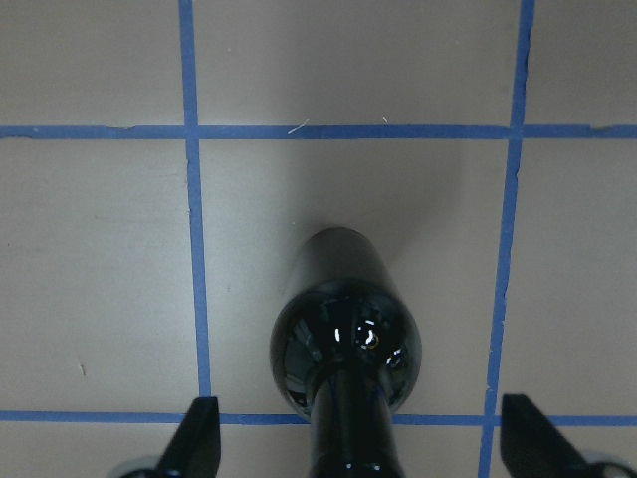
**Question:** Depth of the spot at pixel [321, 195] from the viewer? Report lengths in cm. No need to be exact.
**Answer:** 35 cm, roughly.

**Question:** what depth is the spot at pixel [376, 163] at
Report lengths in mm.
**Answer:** The camera is 346 mm from the spot at pixel [376, 163].

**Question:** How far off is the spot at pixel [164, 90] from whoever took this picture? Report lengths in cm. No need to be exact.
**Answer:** Approximately 34 cm.

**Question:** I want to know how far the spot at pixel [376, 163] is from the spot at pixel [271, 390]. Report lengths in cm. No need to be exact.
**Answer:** Roughly 21 cm in a straight line.

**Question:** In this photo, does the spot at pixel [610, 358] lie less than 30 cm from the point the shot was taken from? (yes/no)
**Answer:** no

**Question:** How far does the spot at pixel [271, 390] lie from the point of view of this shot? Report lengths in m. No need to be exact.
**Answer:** Looks like 0.39 m.

